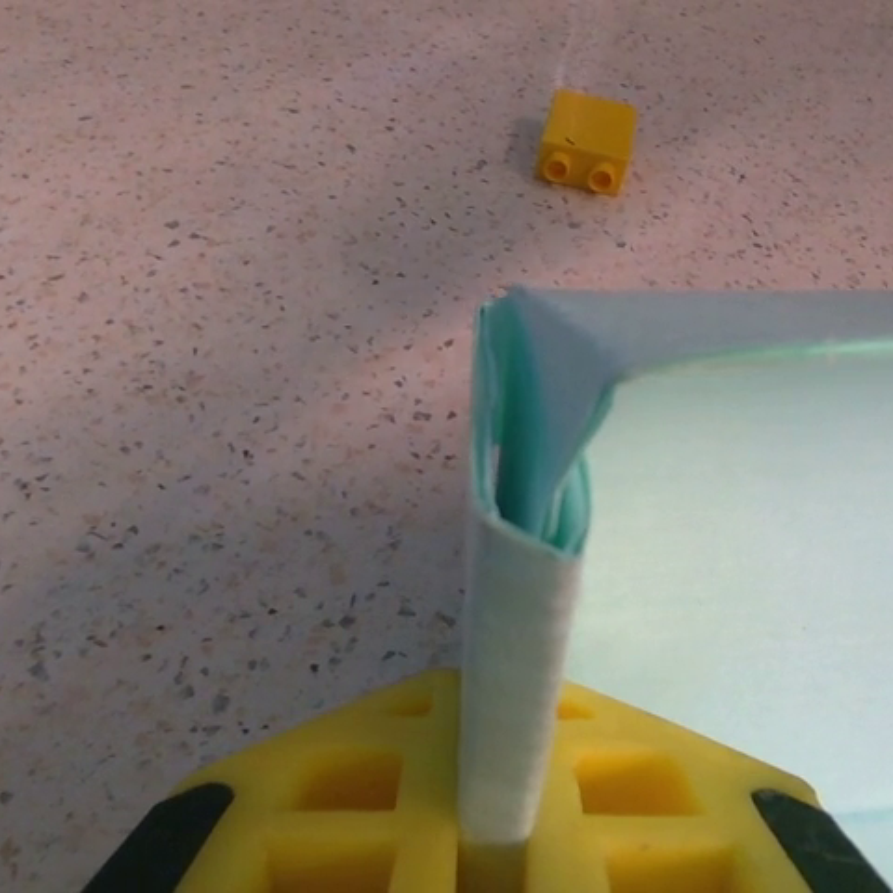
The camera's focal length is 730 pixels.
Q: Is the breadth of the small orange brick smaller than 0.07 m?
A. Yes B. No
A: A. Yes
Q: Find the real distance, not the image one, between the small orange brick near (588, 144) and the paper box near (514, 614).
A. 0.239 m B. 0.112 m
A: A. 0.239 m
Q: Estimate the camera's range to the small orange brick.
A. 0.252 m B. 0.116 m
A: A. 0.252 m
